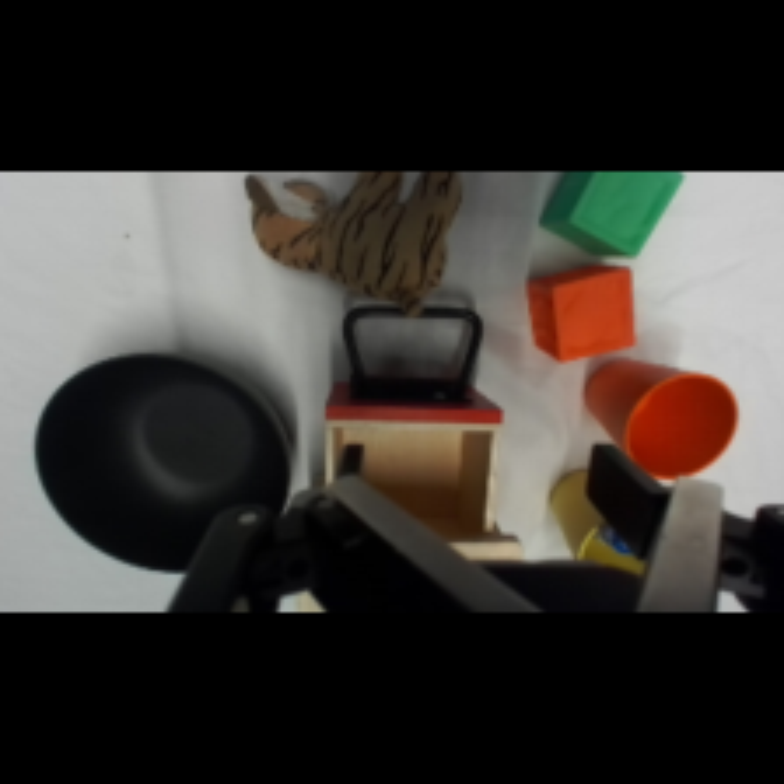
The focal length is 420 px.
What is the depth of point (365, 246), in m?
0.270
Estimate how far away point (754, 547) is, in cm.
10.1
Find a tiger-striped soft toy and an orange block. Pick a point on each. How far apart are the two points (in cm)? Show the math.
Tiger-striped soft toy: at (372, 243), depth ~ 26.9 cm
Orange block: at (582, 313), depth ~ 30.4 cm
Gap across the image ~ 15.4 cm
Depth gap = 30.4 - 26.9 = 3.5 cm
Distance = sqrt(gap across the image**2 + depth gap**2) = sqrt(15.4**2 + 3.5**2) = 15.8 cm
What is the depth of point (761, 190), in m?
0.331
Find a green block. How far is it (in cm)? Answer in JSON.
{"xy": [607, 215], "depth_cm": 28.2}
